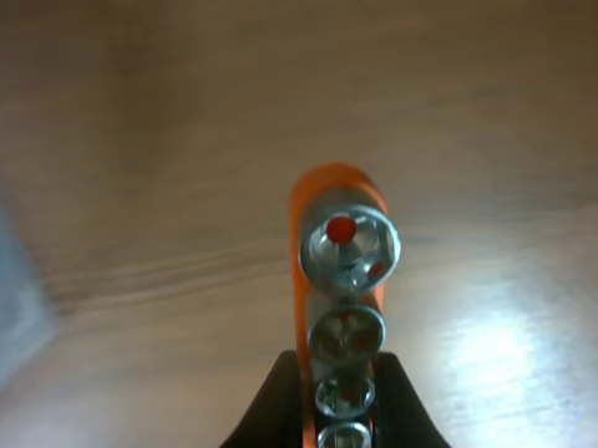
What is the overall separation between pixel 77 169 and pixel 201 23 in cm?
11.9

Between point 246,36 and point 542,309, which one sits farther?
point 542,309

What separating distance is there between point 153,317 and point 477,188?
236 millimetres

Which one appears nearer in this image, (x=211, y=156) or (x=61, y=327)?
(x=211, y=156)

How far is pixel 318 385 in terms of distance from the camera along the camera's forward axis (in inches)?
3.10

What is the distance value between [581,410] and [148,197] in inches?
13.94

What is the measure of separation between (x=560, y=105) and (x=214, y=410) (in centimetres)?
31.7

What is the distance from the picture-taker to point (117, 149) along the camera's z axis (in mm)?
261

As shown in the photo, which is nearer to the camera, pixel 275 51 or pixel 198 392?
pixel 275 51

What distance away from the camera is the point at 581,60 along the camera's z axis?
23.6 cm

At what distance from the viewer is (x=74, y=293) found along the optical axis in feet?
0.93

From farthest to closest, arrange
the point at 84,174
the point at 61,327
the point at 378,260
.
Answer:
the point at 61,327
the point at 84,174
the point at 378,260

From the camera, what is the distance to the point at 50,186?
0.879 feet

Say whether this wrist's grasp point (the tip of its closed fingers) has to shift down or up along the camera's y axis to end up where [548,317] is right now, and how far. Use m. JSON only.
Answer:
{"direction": "down", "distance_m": 0.034}

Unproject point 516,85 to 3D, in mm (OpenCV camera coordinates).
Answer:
(136, -87, 241)

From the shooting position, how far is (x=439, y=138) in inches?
9.86

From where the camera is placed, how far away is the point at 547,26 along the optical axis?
232mm

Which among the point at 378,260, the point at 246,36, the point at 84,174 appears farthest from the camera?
the point at 84,174

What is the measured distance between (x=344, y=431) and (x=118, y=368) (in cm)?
26.2

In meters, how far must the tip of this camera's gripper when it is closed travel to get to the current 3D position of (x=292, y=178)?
0.18

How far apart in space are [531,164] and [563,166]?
0.88 inches

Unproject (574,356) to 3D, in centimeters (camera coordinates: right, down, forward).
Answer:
(20.6, 9.9, 28.3)

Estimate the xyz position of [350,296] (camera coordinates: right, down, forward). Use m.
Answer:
(0.010, 0.014, 0.076)

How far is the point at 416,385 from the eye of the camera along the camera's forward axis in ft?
0.96

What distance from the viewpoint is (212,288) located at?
0.28 m

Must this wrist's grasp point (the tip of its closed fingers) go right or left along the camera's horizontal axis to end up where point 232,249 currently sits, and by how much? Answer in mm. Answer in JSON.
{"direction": "left", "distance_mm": 51}

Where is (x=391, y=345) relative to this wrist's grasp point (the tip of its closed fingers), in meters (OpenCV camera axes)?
(0.059, 0.053, 0.190)
